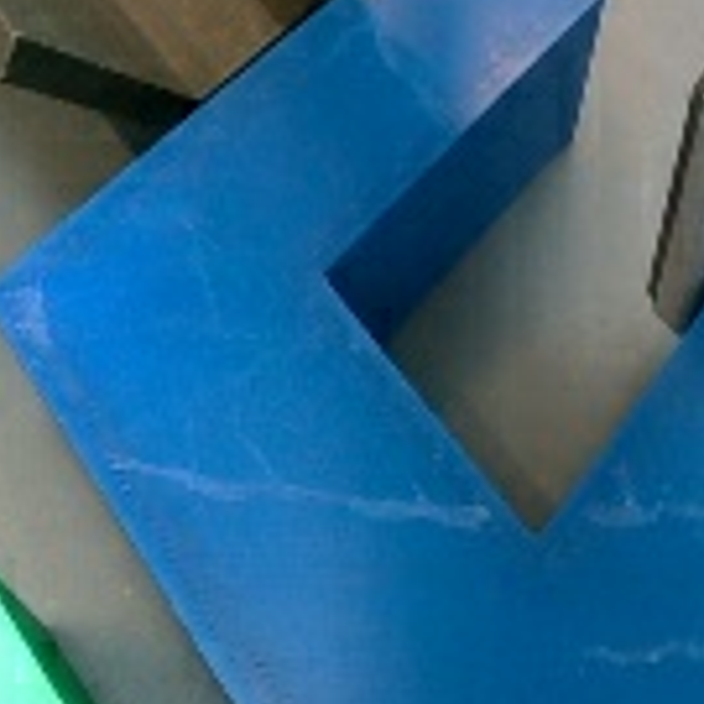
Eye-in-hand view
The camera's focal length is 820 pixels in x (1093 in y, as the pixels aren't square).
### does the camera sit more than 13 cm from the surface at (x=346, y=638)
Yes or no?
No.

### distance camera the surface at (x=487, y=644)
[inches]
3.7 in.

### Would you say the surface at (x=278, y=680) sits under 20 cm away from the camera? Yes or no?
Yes.

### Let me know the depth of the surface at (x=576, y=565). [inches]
3.9 in.

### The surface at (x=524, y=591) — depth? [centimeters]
9.7 cm.

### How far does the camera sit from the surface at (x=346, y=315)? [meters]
0.112 m.

